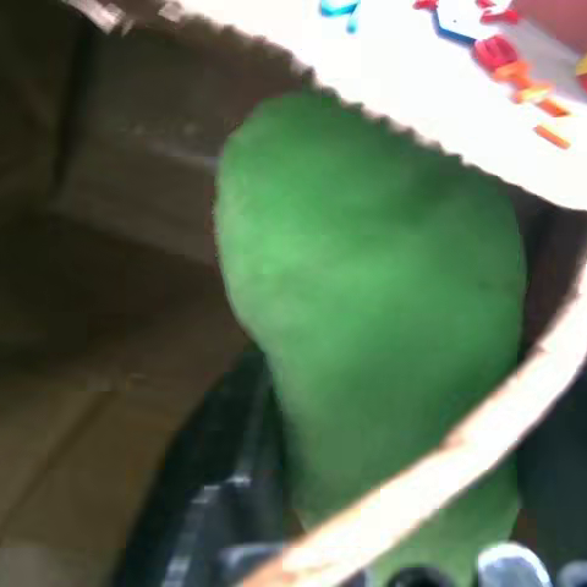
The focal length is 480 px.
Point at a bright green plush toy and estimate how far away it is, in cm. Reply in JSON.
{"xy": [373, 318], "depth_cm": 6.6}
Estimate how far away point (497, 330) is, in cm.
7.0
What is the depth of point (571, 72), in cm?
42.2
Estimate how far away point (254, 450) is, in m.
0.061
